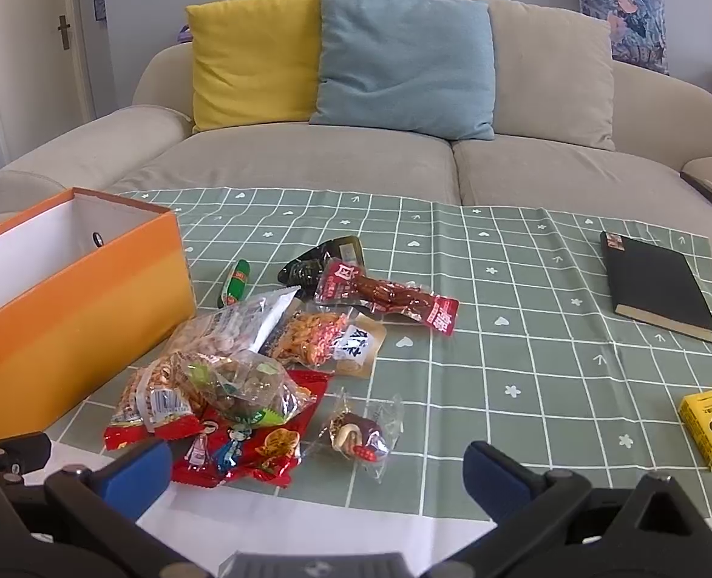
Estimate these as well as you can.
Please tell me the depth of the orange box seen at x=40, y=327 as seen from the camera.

28.3 cm

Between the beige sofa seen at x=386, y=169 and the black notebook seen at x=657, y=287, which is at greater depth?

the beige sofa

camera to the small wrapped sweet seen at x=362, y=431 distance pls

28.4 cm

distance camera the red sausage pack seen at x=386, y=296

42.8 cm

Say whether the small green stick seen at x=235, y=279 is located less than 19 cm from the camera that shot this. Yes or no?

no

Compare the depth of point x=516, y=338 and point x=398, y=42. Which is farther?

point x=398, y=42

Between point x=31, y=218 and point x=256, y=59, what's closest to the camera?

point x=31, y=218

